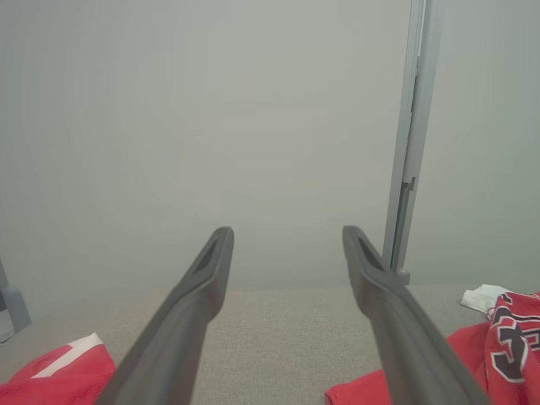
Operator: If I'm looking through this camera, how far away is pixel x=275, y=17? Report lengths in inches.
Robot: around 22.2 inches
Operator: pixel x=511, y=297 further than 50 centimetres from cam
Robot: no
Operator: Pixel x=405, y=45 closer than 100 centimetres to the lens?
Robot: yes
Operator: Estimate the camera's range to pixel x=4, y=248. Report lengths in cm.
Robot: around 66.4 centimetres
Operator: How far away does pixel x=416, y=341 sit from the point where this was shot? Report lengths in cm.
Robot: around 5.6 centimetres
